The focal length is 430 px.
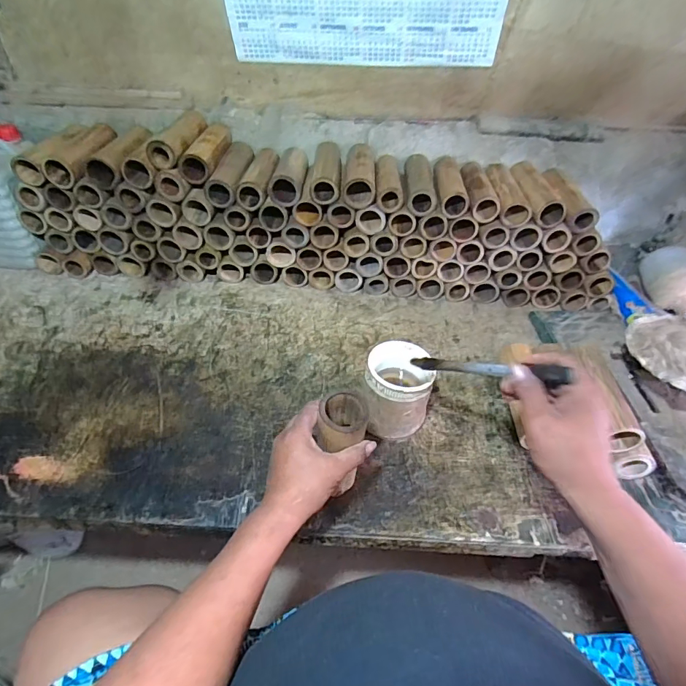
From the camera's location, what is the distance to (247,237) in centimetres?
84.4

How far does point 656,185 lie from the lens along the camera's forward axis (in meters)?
0.91

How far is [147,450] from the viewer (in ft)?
2.06

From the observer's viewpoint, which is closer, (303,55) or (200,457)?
(200,457)

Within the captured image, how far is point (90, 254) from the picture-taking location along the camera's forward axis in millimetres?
881

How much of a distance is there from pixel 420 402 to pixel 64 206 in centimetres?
75.6

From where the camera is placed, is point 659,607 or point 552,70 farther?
point 552,70

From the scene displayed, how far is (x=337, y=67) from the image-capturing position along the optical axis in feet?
2.65

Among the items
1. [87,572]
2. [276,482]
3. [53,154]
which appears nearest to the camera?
[276,482]

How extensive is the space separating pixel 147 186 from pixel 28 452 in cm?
48.1

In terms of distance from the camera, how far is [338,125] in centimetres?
87.0

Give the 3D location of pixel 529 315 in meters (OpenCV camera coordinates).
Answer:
(0.391, -0.057, 0.901)

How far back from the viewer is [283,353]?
2.541 ft

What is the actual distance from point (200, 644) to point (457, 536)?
34.2 centimetres

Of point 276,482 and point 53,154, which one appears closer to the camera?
point 276,482

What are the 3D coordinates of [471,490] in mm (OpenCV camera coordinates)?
(180, 206, 601)

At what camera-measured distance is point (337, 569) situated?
1009mm

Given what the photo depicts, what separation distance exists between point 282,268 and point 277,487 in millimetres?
553

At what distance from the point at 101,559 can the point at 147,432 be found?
0.58 metres

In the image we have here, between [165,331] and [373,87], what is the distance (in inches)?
24.31

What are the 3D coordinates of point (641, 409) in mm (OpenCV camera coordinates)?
(462, 103, 664)

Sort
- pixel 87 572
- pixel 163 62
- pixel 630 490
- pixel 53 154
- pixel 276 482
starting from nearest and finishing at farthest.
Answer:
pixel 276 482 < pixel 630 490 < pixel 53 154 < pixel 163 62 < pixel 87 572

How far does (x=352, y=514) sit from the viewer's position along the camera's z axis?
57.3 cm
